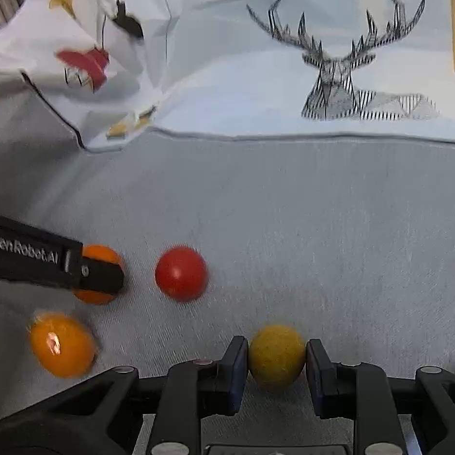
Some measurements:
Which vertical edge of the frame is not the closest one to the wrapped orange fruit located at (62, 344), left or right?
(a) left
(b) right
b
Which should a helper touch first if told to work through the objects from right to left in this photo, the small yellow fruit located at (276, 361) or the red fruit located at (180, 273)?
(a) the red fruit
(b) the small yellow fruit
b
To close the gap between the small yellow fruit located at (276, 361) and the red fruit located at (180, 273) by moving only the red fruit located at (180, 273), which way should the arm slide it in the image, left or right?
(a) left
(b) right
b
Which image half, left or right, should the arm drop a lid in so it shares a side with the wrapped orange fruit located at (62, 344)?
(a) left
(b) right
a
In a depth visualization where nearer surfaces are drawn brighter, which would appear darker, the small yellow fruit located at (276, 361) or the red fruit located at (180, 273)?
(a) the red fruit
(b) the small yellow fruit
a
